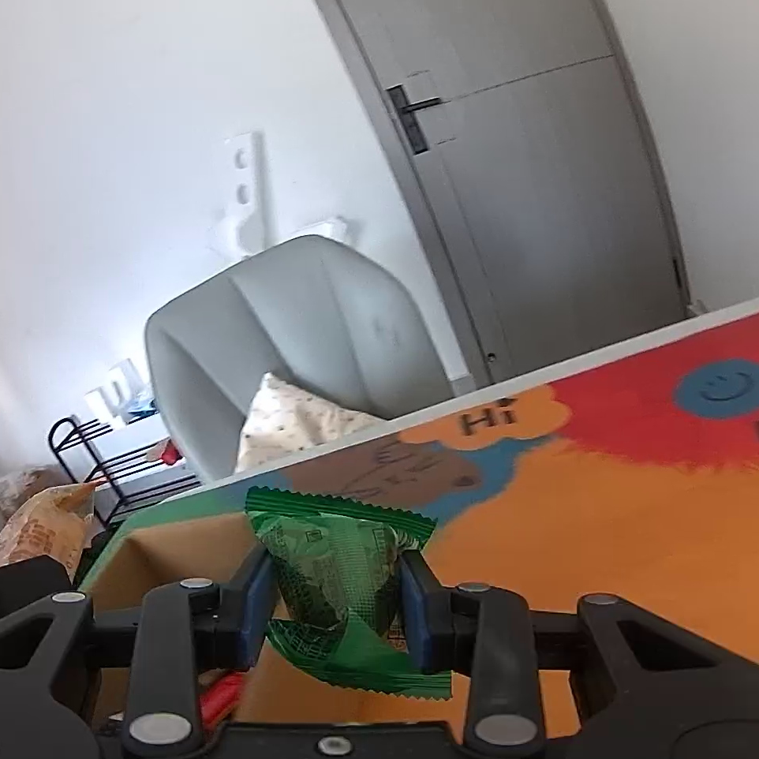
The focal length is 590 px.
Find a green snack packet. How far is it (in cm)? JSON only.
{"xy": [333, 547], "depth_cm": 12.7}
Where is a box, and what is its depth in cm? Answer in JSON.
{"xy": [201, 547], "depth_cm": 36.7}
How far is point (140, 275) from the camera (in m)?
2.036
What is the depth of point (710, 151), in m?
1.216
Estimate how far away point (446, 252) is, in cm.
187.7
